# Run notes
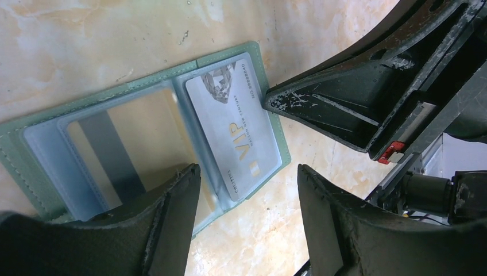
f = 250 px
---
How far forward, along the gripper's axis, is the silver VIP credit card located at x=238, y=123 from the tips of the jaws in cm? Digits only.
3.7
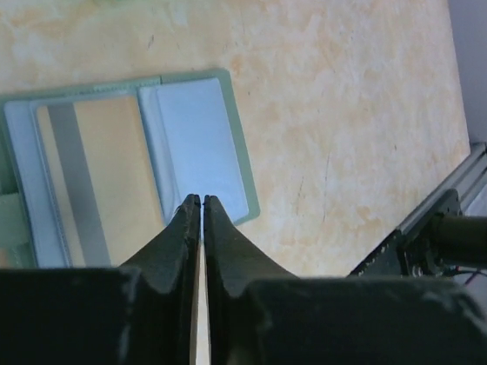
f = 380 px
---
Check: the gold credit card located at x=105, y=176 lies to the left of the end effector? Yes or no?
yes
